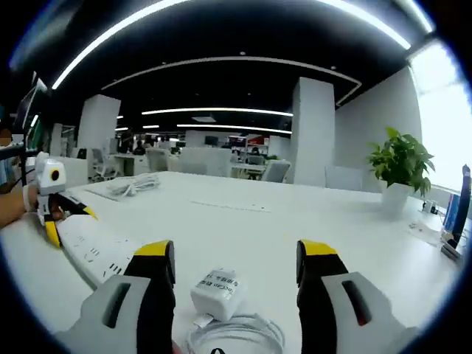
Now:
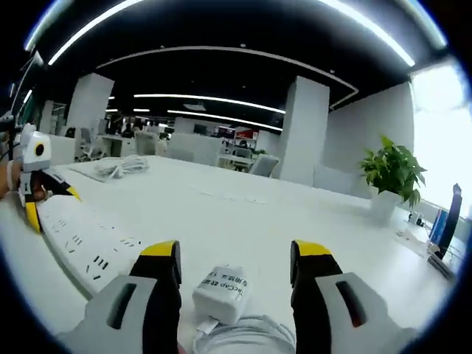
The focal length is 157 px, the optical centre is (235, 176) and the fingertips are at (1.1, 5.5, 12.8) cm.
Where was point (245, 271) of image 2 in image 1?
[240, 274]
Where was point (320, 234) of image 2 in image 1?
[327, 234]
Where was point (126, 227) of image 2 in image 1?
[138, 239]
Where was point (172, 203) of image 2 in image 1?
[183, 215]
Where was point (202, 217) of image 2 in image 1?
[210, 227]
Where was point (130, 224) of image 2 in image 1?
[142, 236]
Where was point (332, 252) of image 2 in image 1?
[338, 252]
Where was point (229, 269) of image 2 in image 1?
[223, 272]
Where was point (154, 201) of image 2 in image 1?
[165, 215]
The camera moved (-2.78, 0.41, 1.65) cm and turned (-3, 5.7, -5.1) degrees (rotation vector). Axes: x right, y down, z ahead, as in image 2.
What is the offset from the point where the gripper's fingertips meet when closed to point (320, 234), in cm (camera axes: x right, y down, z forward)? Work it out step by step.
In image 1: (327, 234)
Lens distortion: large, but it has little effect on this depth
Without the rotation = (327, 234) rotated by (3, -5.7, 5.1) degrees = (301, 229)
Parallax in x = 301 - 320 = -19 px
Pixels from centre = 301 - 235 = 66 px
Depth = (focal length * move right - pixels from centre * move ahead) / parallax = (157 * (-2.78) - 66 * 1.65) / (-19) = (-436.46 - 108.9) / (-19) = -545.36 / (-19) = 28.7 cm
Right of the camera ~ 18.5 cm
Down from the camera ~ 12.8 cm
Offset = (right, down, depth) - fingertips = (18.5, 12.8, 28.7) - (1.1, 5.5, 12.8) = (17.4, 7.3, 15.9) cm
Is that point where the fingertips would close? no
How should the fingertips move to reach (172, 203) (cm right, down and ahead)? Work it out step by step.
In image 1: (183, 215)
Lens distortion: small
Without the rotation = (183, 215) rotated by (3, -5.7, 5.1) degrees = (163, 202)
Parallax in x = 163 - 172 = -9 px, too small to triangulate
Depth by eye ~ 32.2 cm
Right of the camera ~ -13.8 cm
Down from the camera ~ 5.9 cm
Offset = (right, down, depth) - fingertips = (-13.8, 5.9, 32.2) - (1.1, 5.5, 12.8) = (-14.9, 0.4, 19.4) cm
Is that point where the fingertips would close? no
